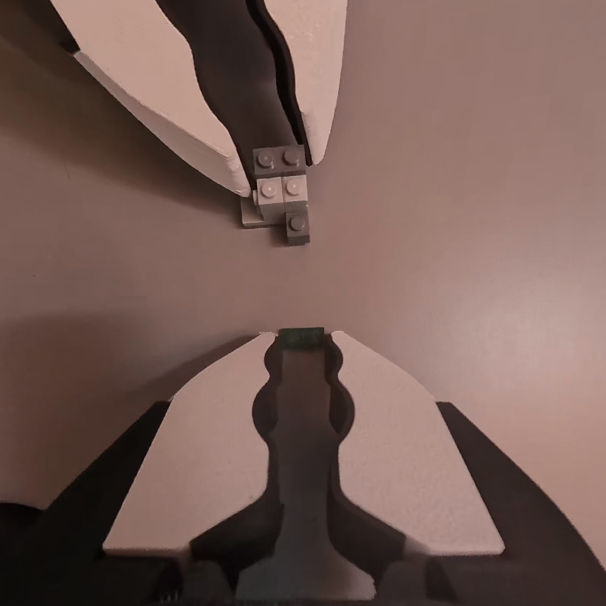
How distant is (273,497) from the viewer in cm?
6.9

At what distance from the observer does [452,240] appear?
0.492ft

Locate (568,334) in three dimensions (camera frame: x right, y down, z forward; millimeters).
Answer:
(99, 13, 145)

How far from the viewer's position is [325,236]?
0.496 feet

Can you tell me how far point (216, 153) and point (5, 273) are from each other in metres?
0.099

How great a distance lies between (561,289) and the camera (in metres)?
0.147

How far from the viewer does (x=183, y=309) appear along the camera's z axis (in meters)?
0.149

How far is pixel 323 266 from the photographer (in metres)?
0.150

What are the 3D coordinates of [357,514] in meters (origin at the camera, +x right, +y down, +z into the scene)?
(0.010, 0.038, 0.064)

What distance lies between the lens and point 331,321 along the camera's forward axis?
0.483ft

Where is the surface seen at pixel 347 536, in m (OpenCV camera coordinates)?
(0.008, 0.045, 0.067)

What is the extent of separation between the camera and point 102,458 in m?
0.076

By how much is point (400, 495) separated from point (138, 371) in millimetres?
114

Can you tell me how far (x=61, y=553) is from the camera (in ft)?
0.186
